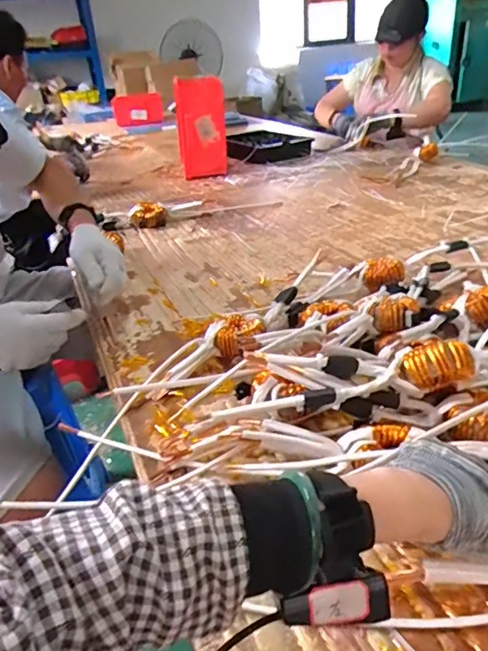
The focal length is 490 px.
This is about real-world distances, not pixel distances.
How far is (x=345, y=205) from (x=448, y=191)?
10.75 inches

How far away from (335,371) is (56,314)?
40.3cm

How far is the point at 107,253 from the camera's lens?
2.593 ft

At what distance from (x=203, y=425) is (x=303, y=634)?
0.658ft

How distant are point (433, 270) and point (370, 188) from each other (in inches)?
23.64

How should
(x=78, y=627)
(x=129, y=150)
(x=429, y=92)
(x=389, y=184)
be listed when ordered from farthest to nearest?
(x=129, y=150) → (x=429, y=92) → (x=389, y=184) → (x=78, y=627)

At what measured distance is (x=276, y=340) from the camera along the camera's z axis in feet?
2.081

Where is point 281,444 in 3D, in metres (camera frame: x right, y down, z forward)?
(0.037, 0.119, 0.493)

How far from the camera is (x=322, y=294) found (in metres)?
0.795

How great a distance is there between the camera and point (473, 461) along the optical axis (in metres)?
0.371

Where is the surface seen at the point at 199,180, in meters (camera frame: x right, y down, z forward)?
(-0.140, -0.459, 1.566)

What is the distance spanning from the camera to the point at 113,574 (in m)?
0.224

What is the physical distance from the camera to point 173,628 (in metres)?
0.242

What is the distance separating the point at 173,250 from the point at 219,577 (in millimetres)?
879

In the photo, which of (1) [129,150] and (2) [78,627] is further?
(1) [129,150]

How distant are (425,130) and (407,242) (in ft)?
3.488

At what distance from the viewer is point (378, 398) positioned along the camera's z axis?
1.667ft

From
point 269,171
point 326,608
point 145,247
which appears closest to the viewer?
point 326,608

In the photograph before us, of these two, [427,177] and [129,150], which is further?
[129,150]

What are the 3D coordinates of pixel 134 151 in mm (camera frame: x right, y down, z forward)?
(-447, -713, 2027)

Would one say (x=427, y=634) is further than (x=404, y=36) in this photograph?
No

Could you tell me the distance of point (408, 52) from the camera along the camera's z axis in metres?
1.912

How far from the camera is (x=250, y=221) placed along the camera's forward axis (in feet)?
3.905
